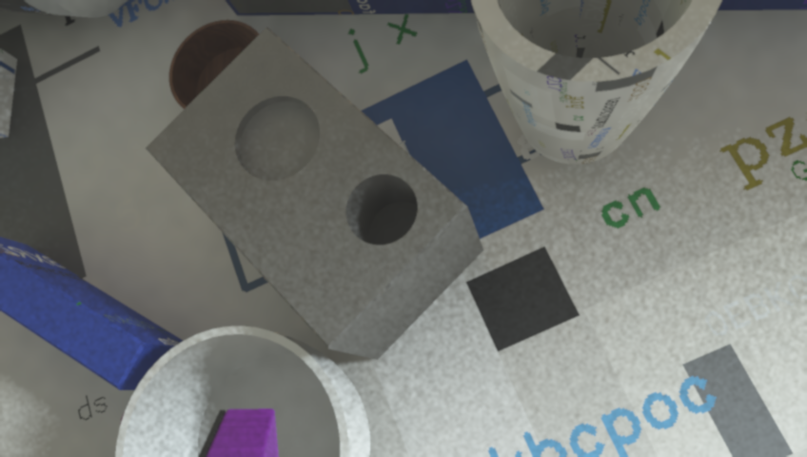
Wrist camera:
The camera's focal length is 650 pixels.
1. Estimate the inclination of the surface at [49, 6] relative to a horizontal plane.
about 84°
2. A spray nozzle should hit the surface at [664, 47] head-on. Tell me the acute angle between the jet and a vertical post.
about 0°
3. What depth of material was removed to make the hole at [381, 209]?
about 0.9 inches
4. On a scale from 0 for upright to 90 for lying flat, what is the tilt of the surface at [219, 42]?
about 7°
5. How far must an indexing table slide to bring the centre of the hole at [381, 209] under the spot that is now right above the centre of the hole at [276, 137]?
about 1.3 inches
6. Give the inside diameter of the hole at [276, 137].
about 0.9 inches
